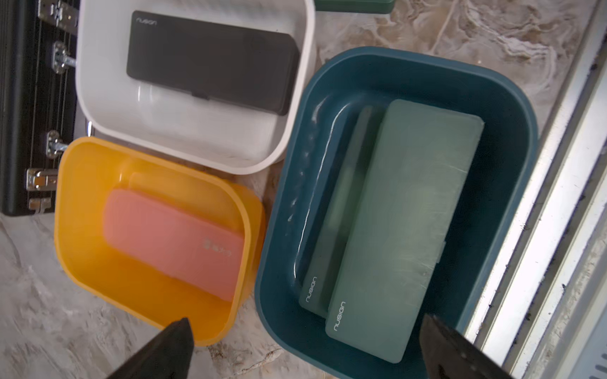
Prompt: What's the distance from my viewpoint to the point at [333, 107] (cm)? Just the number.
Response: 22.6

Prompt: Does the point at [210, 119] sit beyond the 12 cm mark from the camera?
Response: Yes.

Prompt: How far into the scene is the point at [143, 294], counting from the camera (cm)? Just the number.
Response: 27.7

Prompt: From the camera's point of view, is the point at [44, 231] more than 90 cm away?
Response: No.

